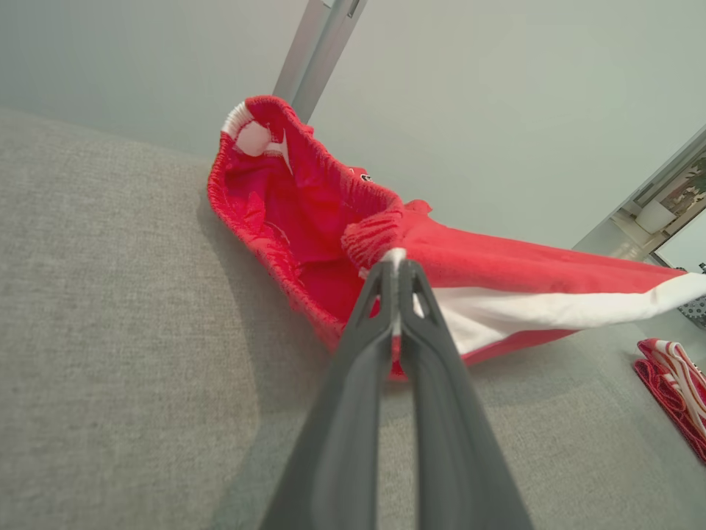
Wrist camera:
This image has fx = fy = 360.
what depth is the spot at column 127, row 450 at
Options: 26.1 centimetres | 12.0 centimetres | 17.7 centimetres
12.0 centimetres
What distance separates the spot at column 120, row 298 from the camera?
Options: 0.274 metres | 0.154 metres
0.154 metres
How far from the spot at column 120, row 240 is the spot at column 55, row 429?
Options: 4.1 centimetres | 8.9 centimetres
8.9 centimetres
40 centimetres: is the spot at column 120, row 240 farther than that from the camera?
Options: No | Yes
No
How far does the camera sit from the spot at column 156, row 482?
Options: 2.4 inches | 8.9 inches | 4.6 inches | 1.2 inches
4.6 inches
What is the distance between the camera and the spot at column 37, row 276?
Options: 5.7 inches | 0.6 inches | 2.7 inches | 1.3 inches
5.7 inches
